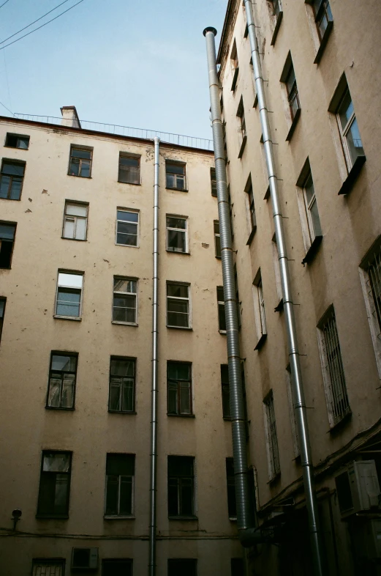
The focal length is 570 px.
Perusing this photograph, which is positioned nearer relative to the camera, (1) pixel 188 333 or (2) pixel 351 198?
(2) pixel 351 198

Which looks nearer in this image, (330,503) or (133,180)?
(330,503)

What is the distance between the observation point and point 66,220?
20.4 m

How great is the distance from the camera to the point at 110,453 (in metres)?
16.7

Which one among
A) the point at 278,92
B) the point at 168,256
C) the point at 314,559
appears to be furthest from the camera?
the point at 168,256

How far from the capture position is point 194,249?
68.7 feet

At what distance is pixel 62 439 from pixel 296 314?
841 centimetres

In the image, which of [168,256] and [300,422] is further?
[168,256]

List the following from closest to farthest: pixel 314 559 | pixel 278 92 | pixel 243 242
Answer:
1. pixel 314 559
2. pixel 278 92
3. pixel 243 242

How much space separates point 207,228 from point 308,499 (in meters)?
13.4

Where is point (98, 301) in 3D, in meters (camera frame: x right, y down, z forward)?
(-3.08, 0.45, 18.91)

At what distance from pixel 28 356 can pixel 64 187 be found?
6860 mm

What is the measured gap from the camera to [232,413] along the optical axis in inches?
581

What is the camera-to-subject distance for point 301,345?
1141 cm

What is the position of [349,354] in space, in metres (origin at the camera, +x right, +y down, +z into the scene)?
(2.57, 1.07, 9.18)

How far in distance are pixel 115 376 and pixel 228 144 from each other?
29.1ft

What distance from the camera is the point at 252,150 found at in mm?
16469

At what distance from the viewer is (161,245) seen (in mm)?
20688

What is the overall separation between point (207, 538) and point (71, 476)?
4212 mm

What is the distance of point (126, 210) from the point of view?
69.7 feet

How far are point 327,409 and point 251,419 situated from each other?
5545 mm

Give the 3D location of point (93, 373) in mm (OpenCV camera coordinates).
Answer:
(-3032, 2656, 17656)

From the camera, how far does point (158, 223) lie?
2081 centimetres
